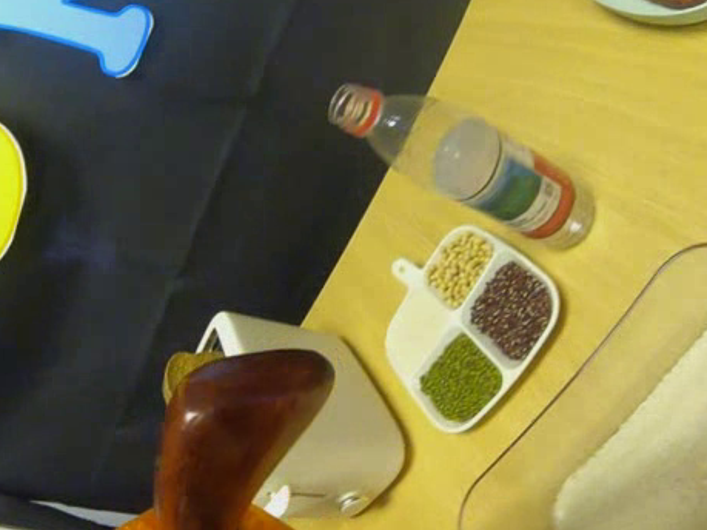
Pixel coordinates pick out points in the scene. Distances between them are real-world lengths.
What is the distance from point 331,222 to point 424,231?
0.25 meters

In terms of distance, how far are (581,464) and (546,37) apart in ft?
1.48

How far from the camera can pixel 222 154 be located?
660 millimetres

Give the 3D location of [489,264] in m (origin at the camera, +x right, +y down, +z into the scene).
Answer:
(0.127, -0.002, 0.446)

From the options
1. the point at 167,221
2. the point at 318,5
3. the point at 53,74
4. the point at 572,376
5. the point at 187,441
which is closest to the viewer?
the point at 187,441

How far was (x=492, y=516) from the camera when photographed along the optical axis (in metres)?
0.35

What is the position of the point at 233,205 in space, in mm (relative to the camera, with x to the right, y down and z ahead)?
(-171, -98, 699)

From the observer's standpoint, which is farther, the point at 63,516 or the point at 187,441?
the point at 63,516

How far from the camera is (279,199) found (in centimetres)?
71.9

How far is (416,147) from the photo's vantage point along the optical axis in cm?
29.1

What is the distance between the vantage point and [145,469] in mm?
854

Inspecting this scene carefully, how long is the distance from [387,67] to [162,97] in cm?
32.2

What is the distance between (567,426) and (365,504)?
0.22 metres

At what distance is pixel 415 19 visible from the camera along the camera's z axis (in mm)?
640

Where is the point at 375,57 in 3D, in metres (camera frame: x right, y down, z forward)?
(0.051, -0.332, 0.658)

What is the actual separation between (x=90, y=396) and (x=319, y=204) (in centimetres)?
54.3

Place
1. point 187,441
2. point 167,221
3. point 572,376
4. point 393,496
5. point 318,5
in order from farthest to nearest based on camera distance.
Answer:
point 167,221 > point 318,5 > point 393,496 > point 572,376 > point 187,441

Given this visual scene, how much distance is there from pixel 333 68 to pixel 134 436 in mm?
799

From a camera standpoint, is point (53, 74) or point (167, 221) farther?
point (167, 221)

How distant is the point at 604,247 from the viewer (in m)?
0.36

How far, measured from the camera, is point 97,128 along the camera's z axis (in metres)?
0.58

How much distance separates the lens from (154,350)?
2.492ft

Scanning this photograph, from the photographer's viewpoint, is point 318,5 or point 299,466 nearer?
point 299,466
